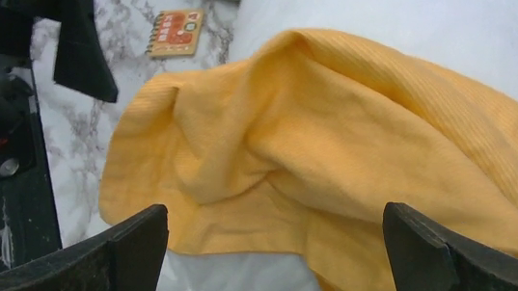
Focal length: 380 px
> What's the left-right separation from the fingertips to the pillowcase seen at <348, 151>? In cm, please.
Right 3.6 cm
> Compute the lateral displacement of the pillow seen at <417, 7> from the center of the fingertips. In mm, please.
Right 96 mm
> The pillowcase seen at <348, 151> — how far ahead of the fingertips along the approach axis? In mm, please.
Approx. 46 mm
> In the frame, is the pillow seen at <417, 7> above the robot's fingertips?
Yes
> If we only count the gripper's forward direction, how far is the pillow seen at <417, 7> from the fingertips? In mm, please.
Approx. 170 mm
